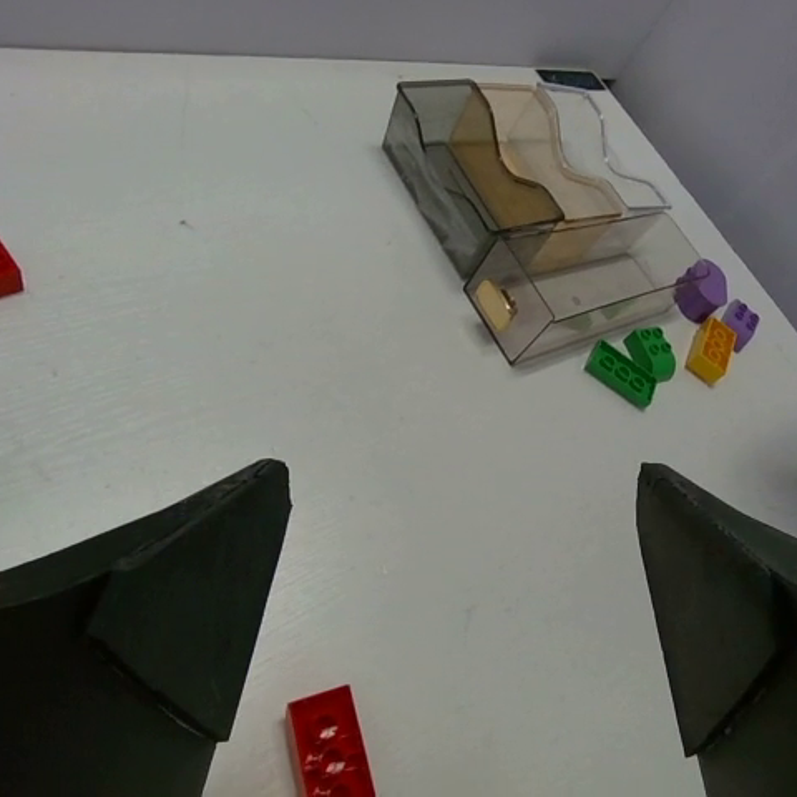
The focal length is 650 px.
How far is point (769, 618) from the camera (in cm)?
7.9
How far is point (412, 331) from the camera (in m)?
0.492
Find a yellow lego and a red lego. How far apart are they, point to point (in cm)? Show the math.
Yellow lego: pixel (714, 341), depth ≈ 62.6 cm
Red lego: pixel (326, 743), depth ≈ 31.5 cm
Offset across the image ≈ 37.5 cm
Depth offset = 62.6 - 31.5 = 31.1 cm
Straight-line distance = √(offset across the image² + depth offset²) = √(37.5² + 31.1²) = 48.7 cm
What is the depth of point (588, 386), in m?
0.550
